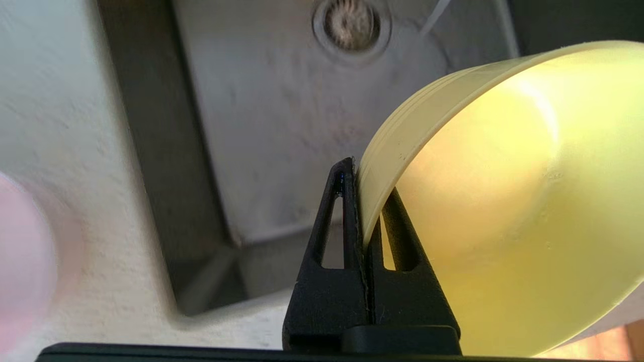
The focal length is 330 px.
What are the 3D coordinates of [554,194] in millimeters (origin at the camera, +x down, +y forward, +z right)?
(6, 175, 123)

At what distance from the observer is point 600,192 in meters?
0.161

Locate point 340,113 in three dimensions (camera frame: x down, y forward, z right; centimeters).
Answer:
(-9.8, 45.9, 2.2)

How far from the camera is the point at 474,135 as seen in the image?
16.1 cm

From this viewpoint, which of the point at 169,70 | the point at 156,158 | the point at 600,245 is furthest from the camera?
the point at 169,70

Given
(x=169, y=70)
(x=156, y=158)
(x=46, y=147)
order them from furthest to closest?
(x=169, y=70) > (x=156, y=158) > (x=46, y=147)

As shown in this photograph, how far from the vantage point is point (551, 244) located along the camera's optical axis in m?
0.173

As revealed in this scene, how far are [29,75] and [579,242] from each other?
0.340 meters

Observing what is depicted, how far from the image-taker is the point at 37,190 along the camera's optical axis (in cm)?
20.6

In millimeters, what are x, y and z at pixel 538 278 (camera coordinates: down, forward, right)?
(49, 169, 111)

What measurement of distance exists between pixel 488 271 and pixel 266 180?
32.0cm

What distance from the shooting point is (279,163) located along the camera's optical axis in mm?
449

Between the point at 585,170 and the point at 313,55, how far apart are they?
37.2 cm

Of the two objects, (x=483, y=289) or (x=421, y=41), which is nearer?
(x=483, y=289)

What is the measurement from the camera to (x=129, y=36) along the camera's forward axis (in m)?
0.281

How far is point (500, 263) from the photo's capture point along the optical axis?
0.180 metres

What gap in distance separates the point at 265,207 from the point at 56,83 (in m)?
0.270

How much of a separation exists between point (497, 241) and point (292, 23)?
15.69 inches

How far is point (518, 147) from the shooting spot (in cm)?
16.5

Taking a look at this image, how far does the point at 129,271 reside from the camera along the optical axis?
8.70 inches

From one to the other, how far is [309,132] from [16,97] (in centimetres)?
30.3

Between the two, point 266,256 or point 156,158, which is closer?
point 156,158

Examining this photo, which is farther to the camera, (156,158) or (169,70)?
(169,70)
